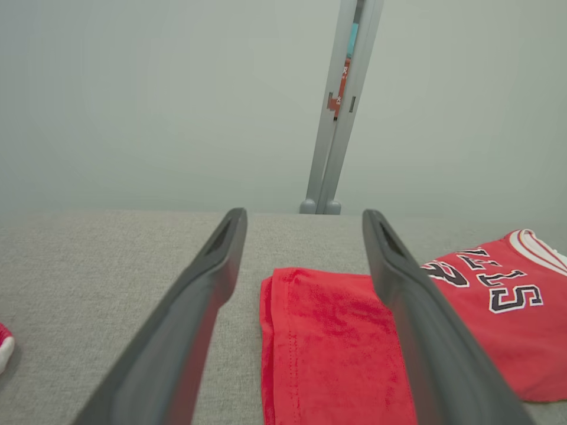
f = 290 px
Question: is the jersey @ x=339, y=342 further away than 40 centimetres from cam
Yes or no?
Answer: No.

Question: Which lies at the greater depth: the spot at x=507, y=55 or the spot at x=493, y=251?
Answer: spot at x=507, y=55

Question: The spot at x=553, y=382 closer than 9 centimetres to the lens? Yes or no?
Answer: No.

